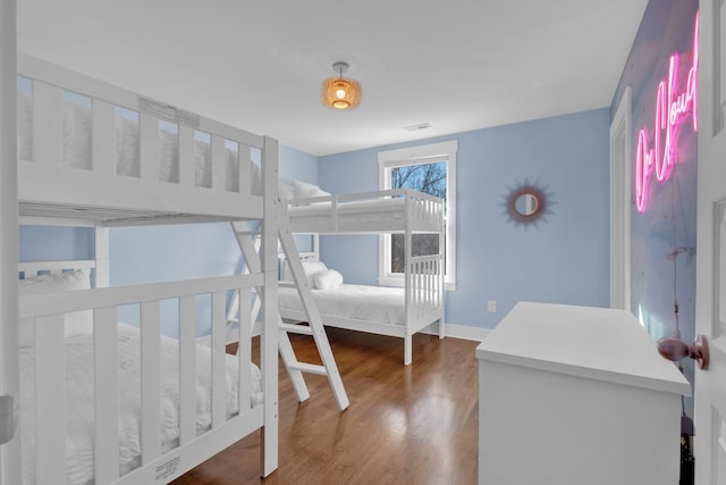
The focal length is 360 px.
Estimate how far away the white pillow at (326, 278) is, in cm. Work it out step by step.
Endpoints: (312, 281), (343, 279)
Real size ≈ 33.2 cm
Size in pixels = √((343 − 312)² + (281 − 279)²) = 31 px
Distance = focal length × real size / size in pixels = 360 × 33.2 / 31 = 385.5 cm
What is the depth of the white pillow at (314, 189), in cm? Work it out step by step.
Endpoints: (294, 188), (330, 194)
Real size ≈ 39.8 cm
Size in pixels = √((330 − 294)² + (194 − 188)²) = 36 px
Distance = focal length × real size / size in pixels = 360 × 39.8 / 36 = 398.0 cm
